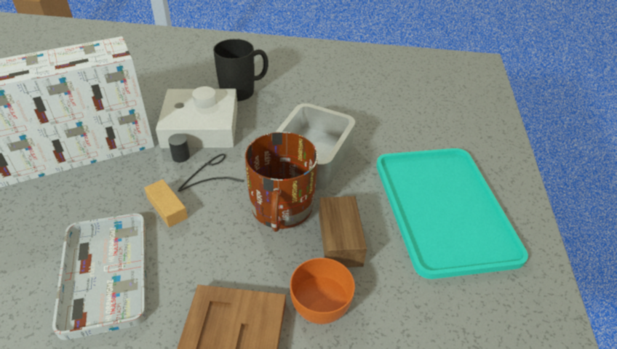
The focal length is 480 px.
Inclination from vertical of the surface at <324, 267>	8 degrees
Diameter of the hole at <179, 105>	18mm
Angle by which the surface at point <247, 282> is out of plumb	90 degrees
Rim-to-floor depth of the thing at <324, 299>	33mm
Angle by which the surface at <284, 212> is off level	88 degrees
